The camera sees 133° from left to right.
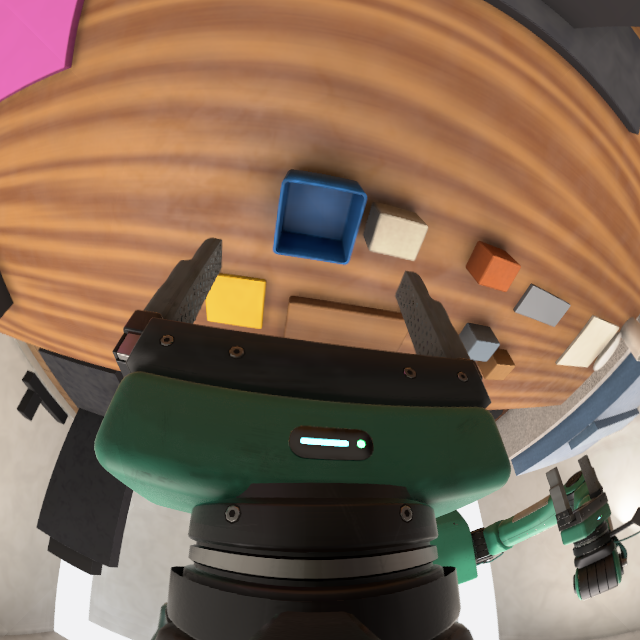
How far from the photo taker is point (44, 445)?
161.4 cm

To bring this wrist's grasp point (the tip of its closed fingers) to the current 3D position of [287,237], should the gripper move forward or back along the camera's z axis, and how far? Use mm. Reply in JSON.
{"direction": "forward", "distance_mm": 103}

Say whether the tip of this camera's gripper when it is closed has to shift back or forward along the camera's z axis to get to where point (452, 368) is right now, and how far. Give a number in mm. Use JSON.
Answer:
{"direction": "back", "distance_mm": 78}

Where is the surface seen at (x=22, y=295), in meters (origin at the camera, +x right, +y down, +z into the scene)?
(-0.575, -0.047, 0.304)

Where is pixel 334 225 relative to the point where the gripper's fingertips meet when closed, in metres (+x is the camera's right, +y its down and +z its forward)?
(0.019, -0.065, 0.108)

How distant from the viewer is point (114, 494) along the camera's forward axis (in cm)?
79.7

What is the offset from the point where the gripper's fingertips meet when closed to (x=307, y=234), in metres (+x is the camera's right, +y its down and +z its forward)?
(-0.009, -0.057, 0.114)

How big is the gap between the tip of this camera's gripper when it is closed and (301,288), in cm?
16.3

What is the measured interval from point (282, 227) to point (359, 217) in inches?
3.49

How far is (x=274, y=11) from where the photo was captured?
0.126m

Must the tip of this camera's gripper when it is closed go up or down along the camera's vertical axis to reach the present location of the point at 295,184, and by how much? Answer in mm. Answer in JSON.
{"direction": "up", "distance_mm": 98}

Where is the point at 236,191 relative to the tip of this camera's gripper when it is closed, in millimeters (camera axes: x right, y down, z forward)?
(-79, -96, 83)

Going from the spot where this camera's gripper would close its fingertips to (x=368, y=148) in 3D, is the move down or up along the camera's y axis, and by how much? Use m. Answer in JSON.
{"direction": "up", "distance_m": 0.128}

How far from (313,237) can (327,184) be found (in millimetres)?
80

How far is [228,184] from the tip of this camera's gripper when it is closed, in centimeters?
15.5

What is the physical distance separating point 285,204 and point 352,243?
0.262 feet

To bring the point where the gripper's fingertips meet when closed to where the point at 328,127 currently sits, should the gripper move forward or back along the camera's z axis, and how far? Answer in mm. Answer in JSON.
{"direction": "forward", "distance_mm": 45}

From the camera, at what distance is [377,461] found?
55 millimetres

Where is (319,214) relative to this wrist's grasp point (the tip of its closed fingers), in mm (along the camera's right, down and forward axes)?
(3, -74, 100)

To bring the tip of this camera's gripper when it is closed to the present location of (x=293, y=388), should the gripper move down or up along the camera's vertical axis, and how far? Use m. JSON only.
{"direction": "down", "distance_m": 0.049}
